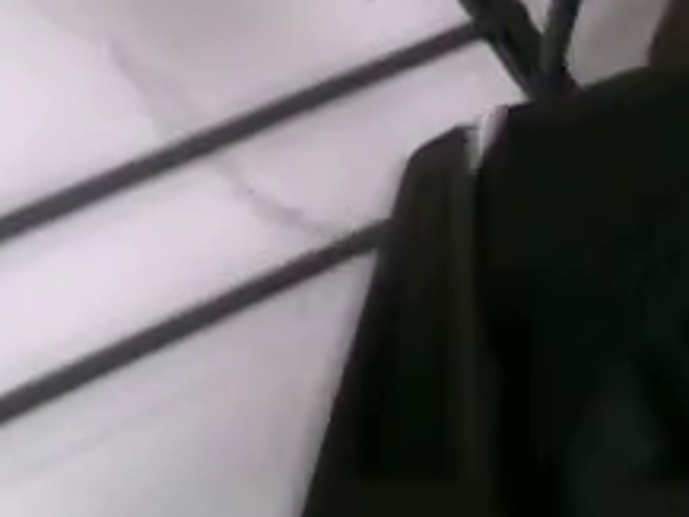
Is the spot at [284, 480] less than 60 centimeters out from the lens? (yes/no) No.
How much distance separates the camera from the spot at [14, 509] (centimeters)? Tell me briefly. In camera coordinates, the spot at [14, 509] has a depth of 74.0 centimeters.
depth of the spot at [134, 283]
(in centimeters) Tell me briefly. The spot at [134, 283] has a depth from the camera of 81.6 centimeters.
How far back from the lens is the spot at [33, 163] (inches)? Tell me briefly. In camera coordinates, the spot at [33, 163] has a depth of 33.9 inches.
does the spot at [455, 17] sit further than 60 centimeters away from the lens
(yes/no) Yes.
